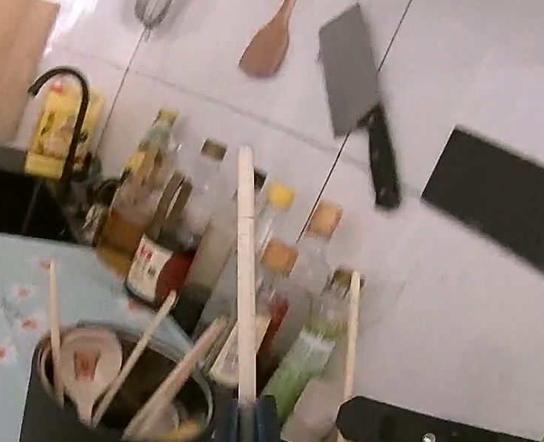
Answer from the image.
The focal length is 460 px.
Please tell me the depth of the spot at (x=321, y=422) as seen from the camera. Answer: 42.3 centimeters
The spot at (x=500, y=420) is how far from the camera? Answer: 36.4 centimeters
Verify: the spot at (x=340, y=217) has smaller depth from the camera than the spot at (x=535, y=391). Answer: nope
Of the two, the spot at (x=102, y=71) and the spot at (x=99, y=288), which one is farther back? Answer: the spot at (x=102, y=71)
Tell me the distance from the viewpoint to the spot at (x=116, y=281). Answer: 69.1 centimeters
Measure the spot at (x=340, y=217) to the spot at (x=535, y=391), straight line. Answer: 27.9 centimeters
